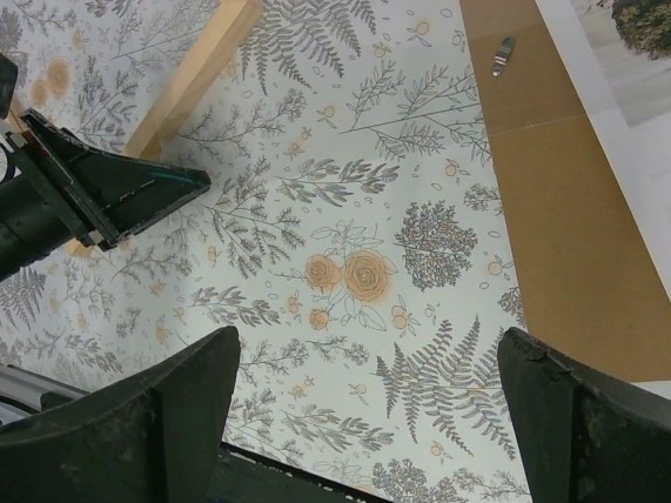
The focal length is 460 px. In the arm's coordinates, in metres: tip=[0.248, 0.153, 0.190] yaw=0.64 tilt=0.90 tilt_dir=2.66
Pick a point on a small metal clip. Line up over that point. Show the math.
Small metal clip: at (507, 47)
Going straight down, the gripper lands at: (496, 284)
Offset right in the picture ≈ 0.005 m
Offset up in the picture ≈ 0.148 m
Picture right, in the arm's axes = (cos(yaw), sin(yaw)) = (cos(0.64), sin(0.64)) = (0.802, 0.597)
Picture up, in the arm's axes = (-sin(yaw), cos(yaw)) = (-0.597, 0.802)
Move = offset right · picture right + offset up · picture up = 0.005 · (0.802, 0.597) + 0.148 · (-0.597, 0.802) = (-0.084, 0.122) m
New position = tip + move = (0.248, 0.153) + (-0.084, 0.122) = (0.164, 0.275) m
Distance to move = √((-0.084)² + 0.122²) = 0.148 m
Lined up before the move (within 0.02 m)? 0.148 ≥ 0.02, so no
